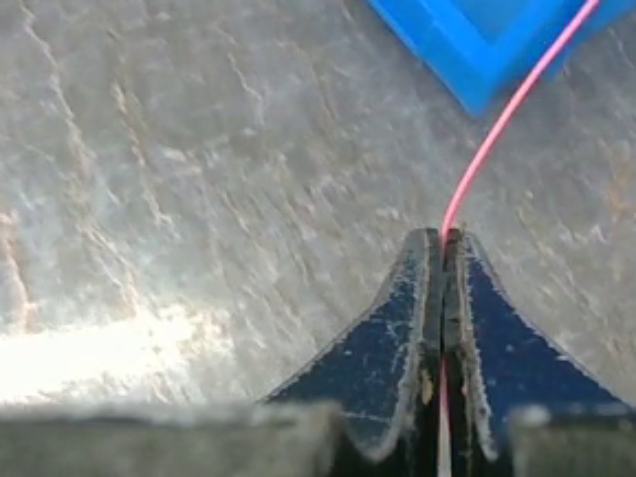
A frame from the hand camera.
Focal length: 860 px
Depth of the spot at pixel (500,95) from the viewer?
44.4 centimeters.

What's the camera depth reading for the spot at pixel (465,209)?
41.6 centimeters.

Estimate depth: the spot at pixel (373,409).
8.0 centimeters.

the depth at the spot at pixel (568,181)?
42.8 centimeters.

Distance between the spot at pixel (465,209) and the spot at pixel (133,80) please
17.2 centimeters.

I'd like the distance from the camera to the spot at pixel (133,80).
42.6 centimeters.

